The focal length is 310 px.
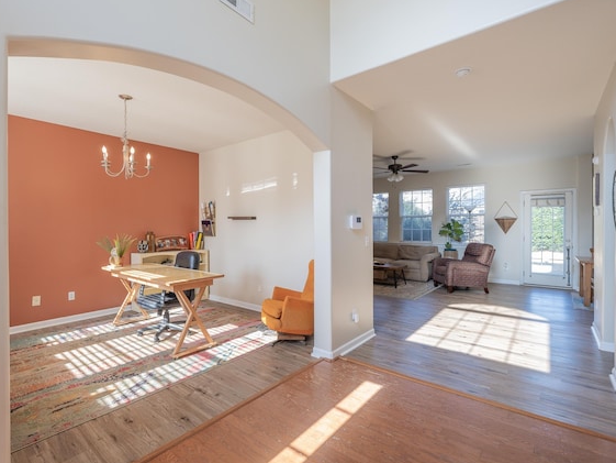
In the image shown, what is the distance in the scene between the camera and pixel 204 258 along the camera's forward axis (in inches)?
221

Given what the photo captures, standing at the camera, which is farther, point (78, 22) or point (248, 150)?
point (248, 150)

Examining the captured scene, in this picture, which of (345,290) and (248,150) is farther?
(248,150)

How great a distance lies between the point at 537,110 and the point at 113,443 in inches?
204

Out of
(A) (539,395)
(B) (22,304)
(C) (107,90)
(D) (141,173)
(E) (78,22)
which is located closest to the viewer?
(E) (78,22)

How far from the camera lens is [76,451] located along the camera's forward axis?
1835 mm

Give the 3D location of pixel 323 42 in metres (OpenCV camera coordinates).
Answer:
(0.14, -1.81, 3.01)

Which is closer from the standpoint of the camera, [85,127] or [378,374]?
[378,374]

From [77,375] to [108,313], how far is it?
6.81 feet

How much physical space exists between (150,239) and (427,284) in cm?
553

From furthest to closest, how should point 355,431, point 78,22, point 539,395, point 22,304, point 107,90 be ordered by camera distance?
point 22,304
point 107,90
point 539,395
point 355,431
point 78,22

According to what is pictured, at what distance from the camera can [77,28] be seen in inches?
55.5

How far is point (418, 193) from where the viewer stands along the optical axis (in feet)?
27.3

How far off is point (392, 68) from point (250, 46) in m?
1.24

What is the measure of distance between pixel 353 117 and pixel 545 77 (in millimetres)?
1775

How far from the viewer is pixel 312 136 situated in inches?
114

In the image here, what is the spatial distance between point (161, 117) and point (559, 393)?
4.84m

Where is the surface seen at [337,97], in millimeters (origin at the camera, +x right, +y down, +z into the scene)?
(296, -1352, 3172)

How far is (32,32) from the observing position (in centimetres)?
129

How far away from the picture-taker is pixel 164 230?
17.5 ft

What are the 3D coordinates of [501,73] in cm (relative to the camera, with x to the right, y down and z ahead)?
(173, -142, 286)

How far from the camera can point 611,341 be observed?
3.28 m

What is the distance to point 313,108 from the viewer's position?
2.86m
